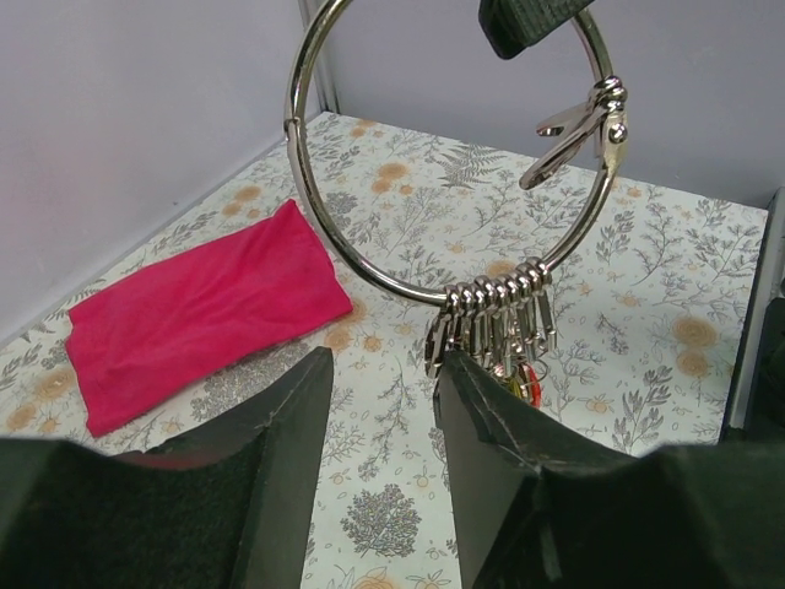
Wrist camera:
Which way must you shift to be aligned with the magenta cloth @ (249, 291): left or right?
Left, no doubt.

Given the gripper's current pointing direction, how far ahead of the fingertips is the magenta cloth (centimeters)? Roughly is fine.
The magenta cloth is 28 centimeters ahead.

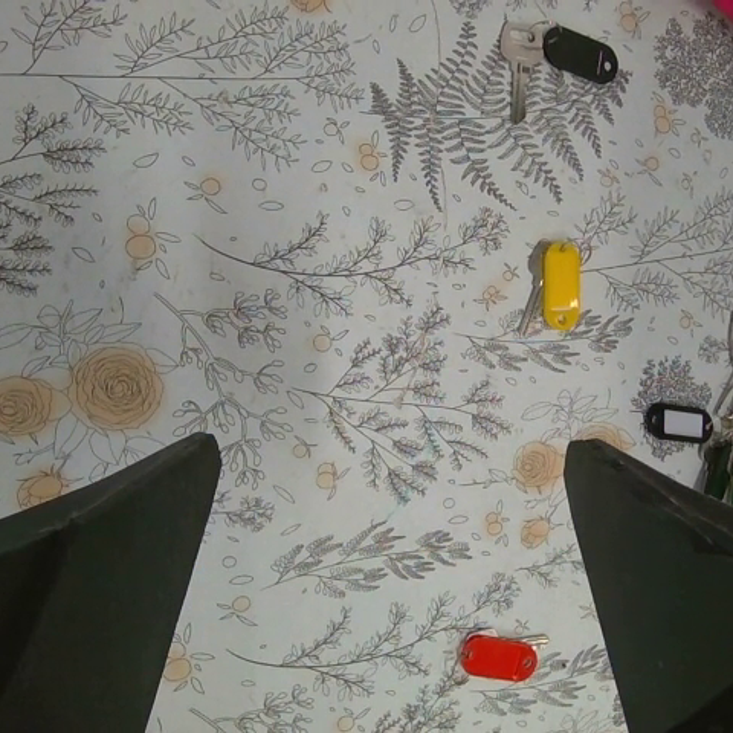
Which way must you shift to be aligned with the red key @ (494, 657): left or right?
Right, no doubt.

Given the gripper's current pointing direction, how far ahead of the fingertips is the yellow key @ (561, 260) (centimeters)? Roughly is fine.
The yellow key @ (561, 260) is 18 centimeters ahead.

